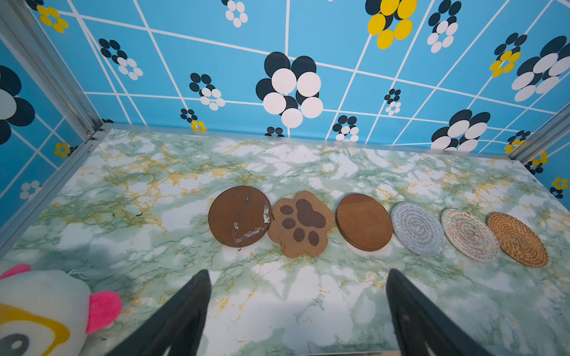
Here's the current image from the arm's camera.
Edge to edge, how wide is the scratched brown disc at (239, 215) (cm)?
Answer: 11.3 centimeters
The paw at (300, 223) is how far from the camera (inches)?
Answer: 14.7 inches
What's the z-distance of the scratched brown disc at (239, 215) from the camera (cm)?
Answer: 36.3 centimeters
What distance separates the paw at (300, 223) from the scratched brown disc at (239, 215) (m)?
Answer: 0.113 meters
